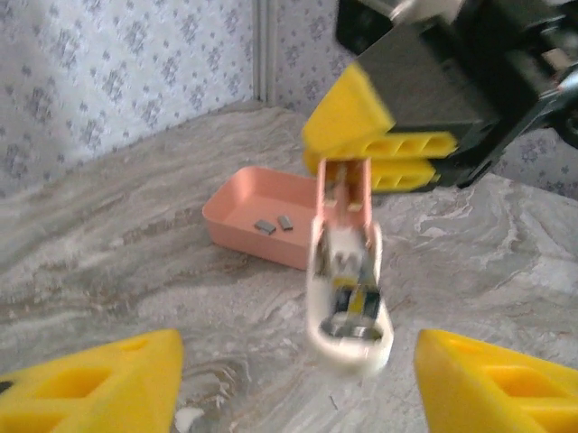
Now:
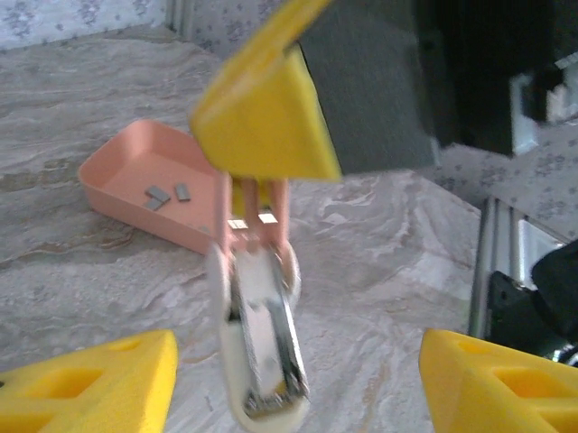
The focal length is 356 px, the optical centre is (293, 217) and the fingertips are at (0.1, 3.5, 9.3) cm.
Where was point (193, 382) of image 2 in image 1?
[316, 383]
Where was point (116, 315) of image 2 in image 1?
[241, 325]
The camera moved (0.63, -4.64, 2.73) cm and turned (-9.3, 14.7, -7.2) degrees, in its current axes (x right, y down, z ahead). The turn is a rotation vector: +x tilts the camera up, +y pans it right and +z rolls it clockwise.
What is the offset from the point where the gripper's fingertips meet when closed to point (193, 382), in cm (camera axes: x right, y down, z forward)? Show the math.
In image 1: (316, 383)
Lens distortion: small
Corrected for the turn = (316, 383) rotated by (9.3, -14.7, 7.2) degrees = (208, 316)
Shift in y = 316 − 382 = -66 px
Pixels from centre = 316 − 217 = 99 px
Depth = (focal length × move down − pixels from centre × move ahead) / shift = (356 × (-4.64) − 99 × 2.73) / (-66) = (-1651.84 − 270.27) / (-66) = -1922.11 / (-66) = 29.1 cm
Right of the camera ≈ -8.2 cm
Down from the camera ≈ 13.7 cm
Offset = (right, down, depth) − fingertips = (-8.2, 13.7, 29.1) − (0.1, 3.5, 9.3) = (-8.3, 10.2, 19.8) cm
Between the fingers? no
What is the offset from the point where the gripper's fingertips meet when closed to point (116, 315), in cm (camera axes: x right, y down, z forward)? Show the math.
In image 1: (241, 325)
Lens distortion: small
Corrected for the turn = (241, 325) rotated by (9.3, -14.7, 7.2) degrees = (135, 257)
Shift in y = 257 − 315 = -58 px
Pixels from centre = 257 − 217 = 40 px
Depth = (focal length × move down − pixels from centre × move ahead) / shift = (356 × (-4.64) − 40 × 2.73) / (-58) = (-1651.84 − 109.2) / (-58) = -1761.04 / (-58) = 30.4 cm
Right of the camera ≈ -15.4 cm
Down from the camera ≈ 8.5 cm
Offset = (right, down, depth) − fingertips = (-15.4, 8.5, 30.4) − (0.1, 3.5, 9.3) = (-15.5, 5.0, 21.1) cm
Between the fingers? no
